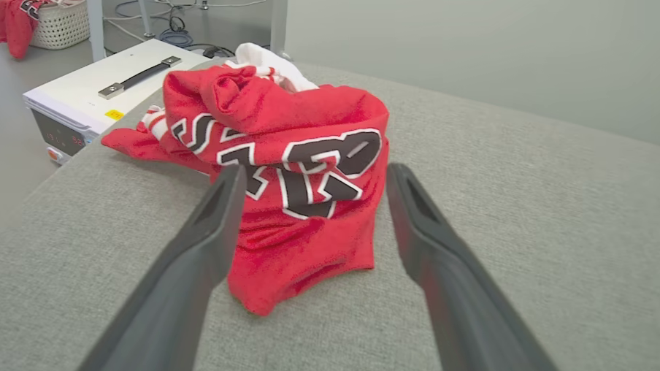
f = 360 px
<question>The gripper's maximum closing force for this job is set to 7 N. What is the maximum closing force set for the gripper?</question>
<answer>7 N</answer>
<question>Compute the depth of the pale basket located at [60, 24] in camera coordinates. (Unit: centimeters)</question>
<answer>The photo places the pale basket located at [60, 24] at a depth of 96.0cm.</answer>
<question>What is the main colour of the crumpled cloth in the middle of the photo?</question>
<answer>The crumpled cloth is mainly red.</answer>
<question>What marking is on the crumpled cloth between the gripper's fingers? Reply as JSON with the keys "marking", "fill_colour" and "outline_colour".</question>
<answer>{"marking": "large block lettering", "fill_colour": "black", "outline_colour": "white"}</answer>
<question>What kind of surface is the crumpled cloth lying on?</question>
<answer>It is lying on a flat grey surface with a speckled, fabric-like look.</answer>
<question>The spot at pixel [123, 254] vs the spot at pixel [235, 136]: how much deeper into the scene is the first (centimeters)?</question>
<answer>Seen from the camera, the spot at pixel [123, 254] lies further off than the spot at pixel [235, 136] by about 2.9cm.</answer>
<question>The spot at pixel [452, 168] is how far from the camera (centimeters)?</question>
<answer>The camera sees the spot at pixel [452, 168] at a depth of 30.6cm.</answer>
